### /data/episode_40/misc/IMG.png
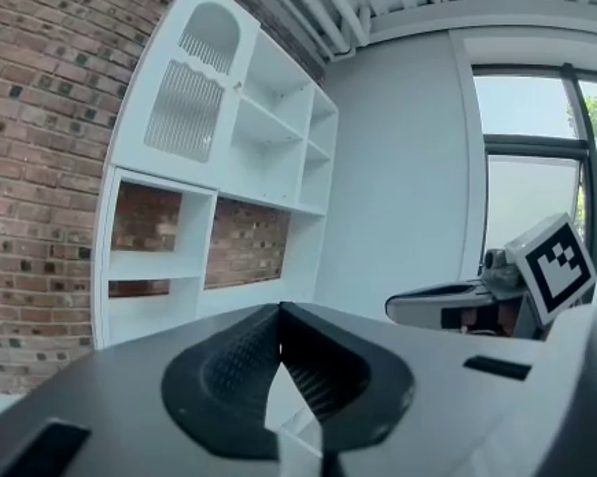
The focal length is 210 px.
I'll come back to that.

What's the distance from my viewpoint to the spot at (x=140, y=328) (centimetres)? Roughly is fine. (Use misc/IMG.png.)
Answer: roughly 56 centimetres
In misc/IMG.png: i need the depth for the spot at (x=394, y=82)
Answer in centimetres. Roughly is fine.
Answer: roughly 114 centimetres
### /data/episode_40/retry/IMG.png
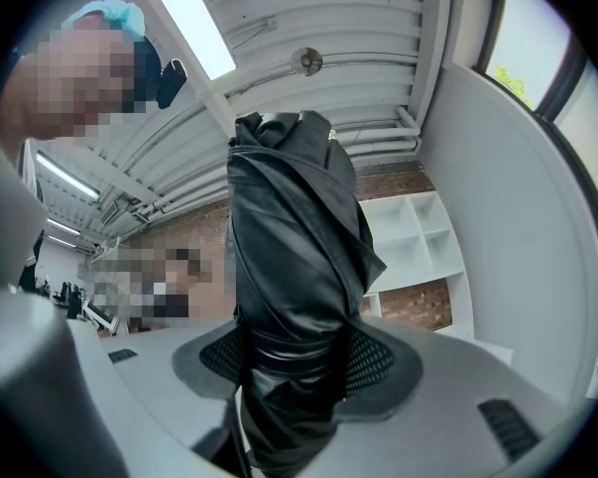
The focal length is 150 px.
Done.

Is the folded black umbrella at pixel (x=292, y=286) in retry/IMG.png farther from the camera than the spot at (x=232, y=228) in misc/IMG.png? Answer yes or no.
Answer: no
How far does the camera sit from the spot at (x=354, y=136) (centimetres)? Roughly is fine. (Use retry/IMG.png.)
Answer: roughly 112 centimetres
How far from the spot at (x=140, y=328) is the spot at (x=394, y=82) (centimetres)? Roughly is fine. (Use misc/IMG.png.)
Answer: roughly 192 centimetres
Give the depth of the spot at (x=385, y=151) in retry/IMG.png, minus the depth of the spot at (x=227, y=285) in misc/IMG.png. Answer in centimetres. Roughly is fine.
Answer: 24 centimetres
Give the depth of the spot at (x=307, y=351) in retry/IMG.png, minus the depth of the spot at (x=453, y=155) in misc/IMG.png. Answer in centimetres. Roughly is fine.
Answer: -92 centimetres
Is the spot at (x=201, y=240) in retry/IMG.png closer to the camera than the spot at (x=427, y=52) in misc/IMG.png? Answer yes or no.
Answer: no
